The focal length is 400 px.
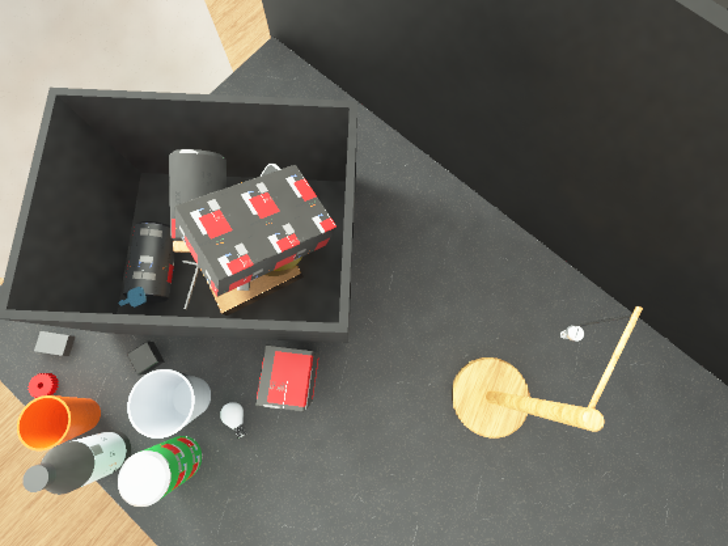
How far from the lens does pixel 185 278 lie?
0.69 m

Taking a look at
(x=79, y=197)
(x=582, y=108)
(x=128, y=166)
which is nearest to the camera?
(x=582, y=108)

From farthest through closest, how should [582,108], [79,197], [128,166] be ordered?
[128,166] > [79,197] > [582,108]

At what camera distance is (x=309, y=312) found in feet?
2.23

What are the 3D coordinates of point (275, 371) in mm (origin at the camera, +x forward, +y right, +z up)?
(535, -119, -131)

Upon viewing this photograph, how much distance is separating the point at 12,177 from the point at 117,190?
0.37 m

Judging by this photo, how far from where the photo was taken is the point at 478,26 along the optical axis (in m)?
0.47

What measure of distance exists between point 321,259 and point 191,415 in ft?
1.02

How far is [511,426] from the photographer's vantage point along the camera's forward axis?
2.097 feet

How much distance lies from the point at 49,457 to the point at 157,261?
0.958ft

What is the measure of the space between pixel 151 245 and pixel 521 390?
633 millimetres

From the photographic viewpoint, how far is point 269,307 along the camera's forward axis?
0.68 m

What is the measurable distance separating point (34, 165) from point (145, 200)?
0.732ft

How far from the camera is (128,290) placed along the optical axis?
0.61 metres

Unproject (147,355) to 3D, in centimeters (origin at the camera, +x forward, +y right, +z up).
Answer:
(63.4, -34.5, -13.1)

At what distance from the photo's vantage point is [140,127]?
1.911 feet

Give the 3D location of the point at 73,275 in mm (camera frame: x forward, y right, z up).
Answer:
(560, -409, -4)

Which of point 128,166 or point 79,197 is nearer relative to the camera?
point 79,197

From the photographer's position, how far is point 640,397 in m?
0.67

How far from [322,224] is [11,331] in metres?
0.58

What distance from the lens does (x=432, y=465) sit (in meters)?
0.64
